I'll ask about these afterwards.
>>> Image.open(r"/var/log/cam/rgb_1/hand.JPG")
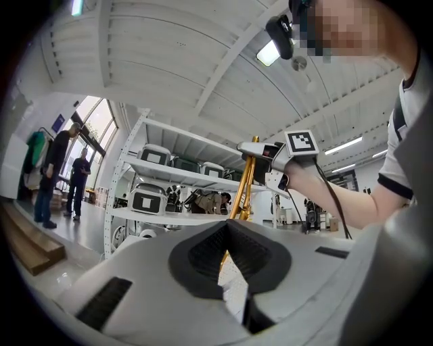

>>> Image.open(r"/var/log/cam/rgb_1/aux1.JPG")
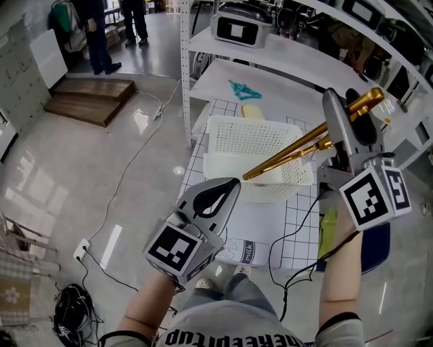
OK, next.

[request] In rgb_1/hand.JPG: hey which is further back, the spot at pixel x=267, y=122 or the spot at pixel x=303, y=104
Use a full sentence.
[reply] Between the spot at pixel x=267, y=122 and the spot at pixel x=303, y=104, the more distant from the lens is the spot at pixel x=267, y=122.
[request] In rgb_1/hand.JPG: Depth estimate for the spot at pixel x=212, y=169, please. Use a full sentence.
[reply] The spot at pixel x=212, y=169 lies at roughly 1.21 m from the camera.
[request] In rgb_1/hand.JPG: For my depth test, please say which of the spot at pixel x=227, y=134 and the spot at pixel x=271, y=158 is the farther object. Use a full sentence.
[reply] Between the spot at pixel x=227, y=134 and the spot at pixel x=271, y=158, the greater distance from the camera belongs to the spot at pixel x=227, y=134.
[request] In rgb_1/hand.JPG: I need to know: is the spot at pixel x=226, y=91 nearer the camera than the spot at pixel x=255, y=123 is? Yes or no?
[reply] yes
